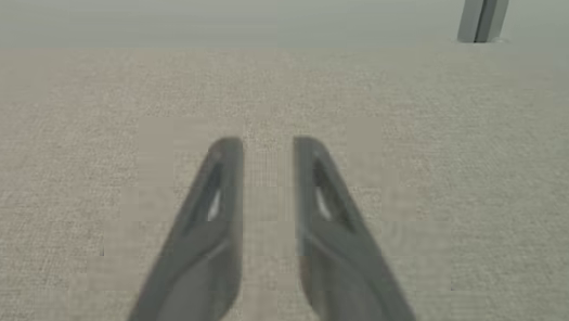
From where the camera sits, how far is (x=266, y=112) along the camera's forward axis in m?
0.368

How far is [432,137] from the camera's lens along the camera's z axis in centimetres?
34.6

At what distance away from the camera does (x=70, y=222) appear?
27.9 centimetres

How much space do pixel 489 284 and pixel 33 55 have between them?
0.412 m

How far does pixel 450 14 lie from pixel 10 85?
623 mm

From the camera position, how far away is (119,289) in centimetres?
24.8

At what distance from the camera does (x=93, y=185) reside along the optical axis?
303 mm

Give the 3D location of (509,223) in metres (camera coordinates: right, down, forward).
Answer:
(0.119, 0.033, 0.285)

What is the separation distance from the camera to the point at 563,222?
286 mm

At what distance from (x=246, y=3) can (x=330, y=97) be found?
41.5 centimetres

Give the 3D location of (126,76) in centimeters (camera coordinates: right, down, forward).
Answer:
(-12.6, -6.8, 41.7)

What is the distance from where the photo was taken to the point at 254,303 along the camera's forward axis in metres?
0.243

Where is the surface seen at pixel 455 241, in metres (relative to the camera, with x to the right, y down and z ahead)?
(0.087, 0.040, 0.275)

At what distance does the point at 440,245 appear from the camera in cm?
27.2

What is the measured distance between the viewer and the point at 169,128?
1.150 feet

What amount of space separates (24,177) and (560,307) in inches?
11.41

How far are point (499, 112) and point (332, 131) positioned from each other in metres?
0.123
